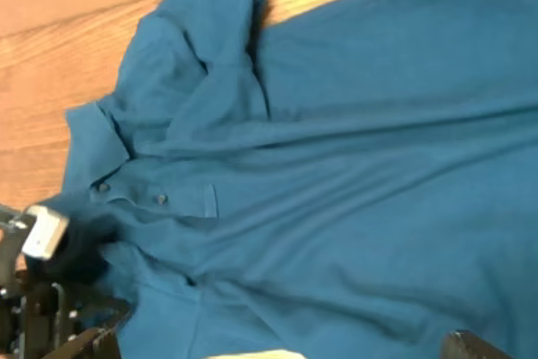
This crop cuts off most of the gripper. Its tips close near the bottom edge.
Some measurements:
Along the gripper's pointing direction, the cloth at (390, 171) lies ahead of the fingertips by 0.296 m.
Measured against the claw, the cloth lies right.
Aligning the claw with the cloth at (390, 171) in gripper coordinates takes 0.097 m to the right and 0.080 m down.
